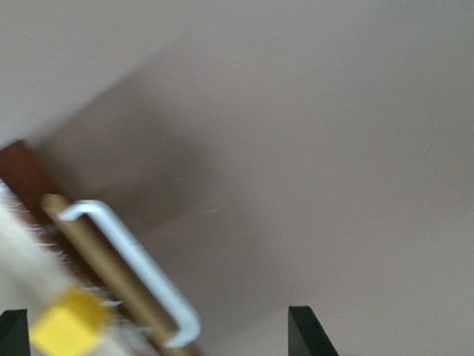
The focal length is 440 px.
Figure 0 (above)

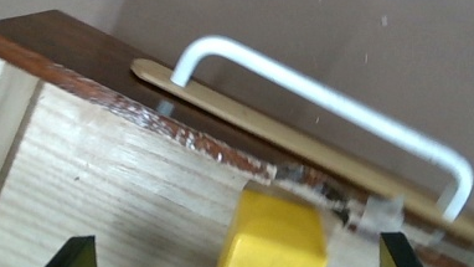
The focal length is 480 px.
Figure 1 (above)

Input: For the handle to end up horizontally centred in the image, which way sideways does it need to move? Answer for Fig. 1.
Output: left
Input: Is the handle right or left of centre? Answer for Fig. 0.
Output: left
